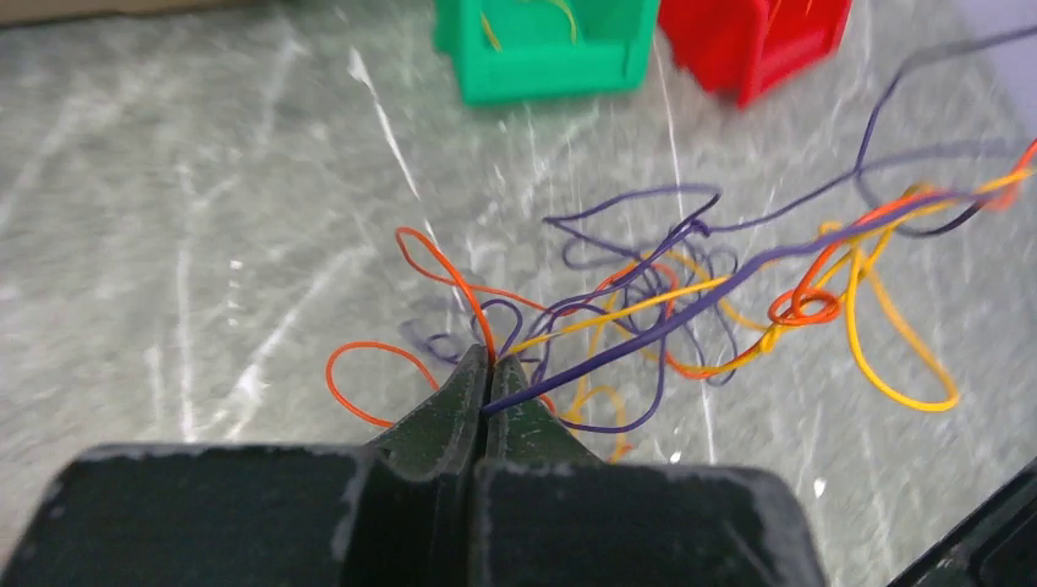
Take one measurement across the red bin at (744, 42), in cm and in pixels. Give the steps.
Real span ≈ 12.0 cm
Edge pixels: (674, 53), (829, 53)
Span in pixels = 829 − 674 = 155 px
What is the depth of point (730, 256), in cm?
36.1
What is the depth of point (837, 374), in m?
0.36
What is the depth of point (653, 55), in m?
0.39
